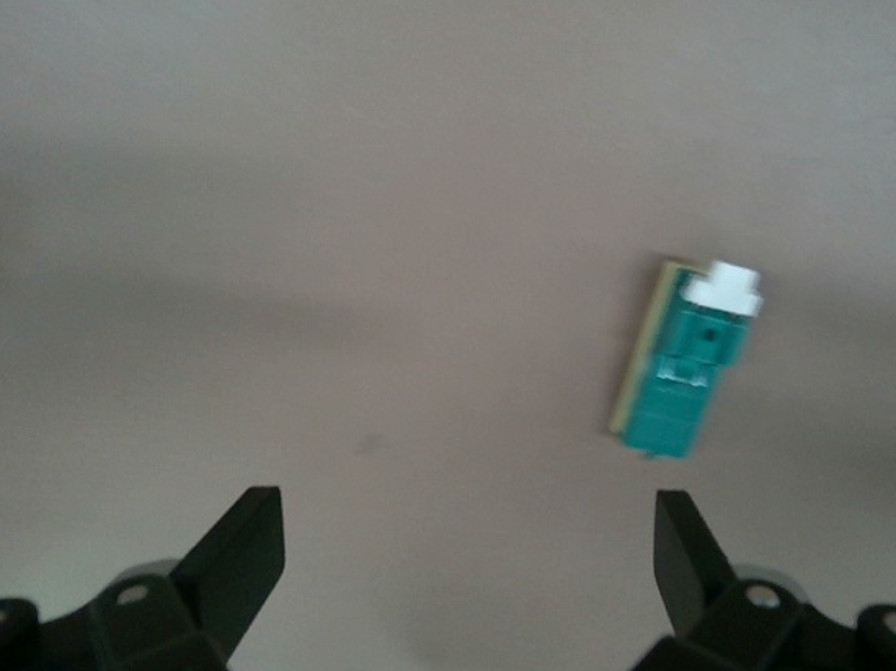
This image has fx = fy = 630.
Measured across, the switch comes to 56 mm.
The depth of the switch is 369 mm.
